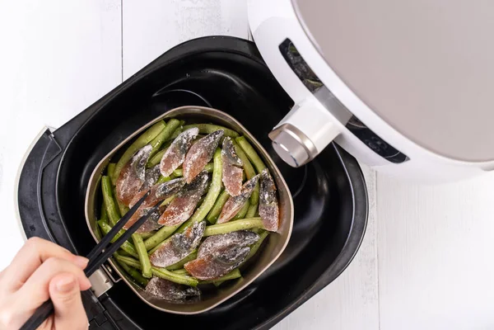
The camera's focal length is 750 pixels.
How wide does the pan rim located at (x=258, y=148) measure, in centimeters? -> 18.4 cm
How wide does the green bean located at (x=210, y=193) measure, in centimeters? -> 1.0 cm
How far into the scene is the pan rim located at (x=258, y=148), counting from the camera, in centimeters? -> 71.6 cm
